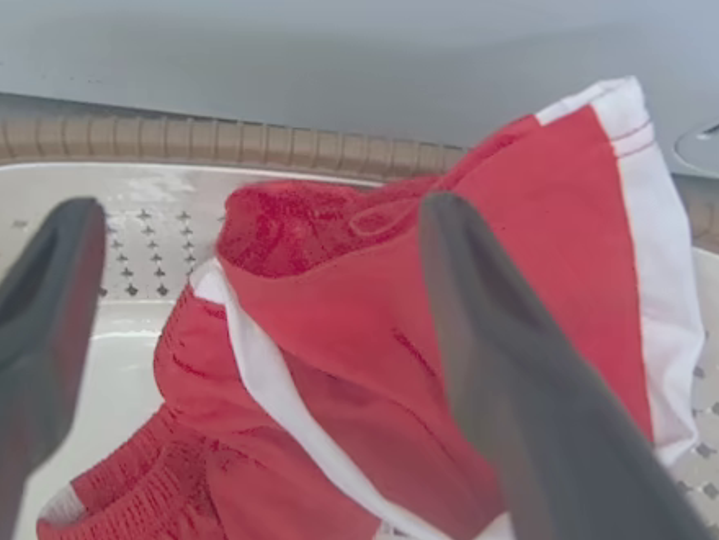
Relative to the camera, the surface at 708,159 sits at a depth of 320mm.
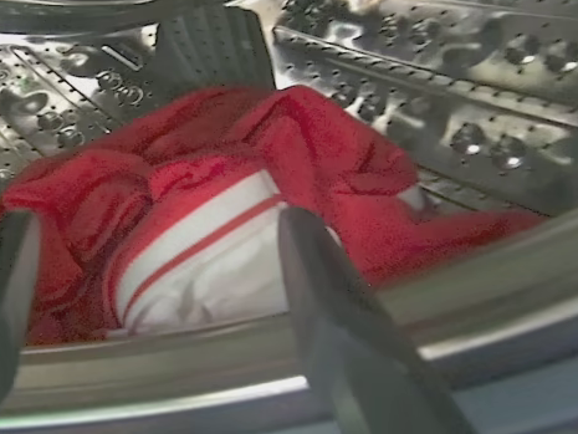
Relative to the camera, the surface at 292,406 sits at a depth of 154mm.
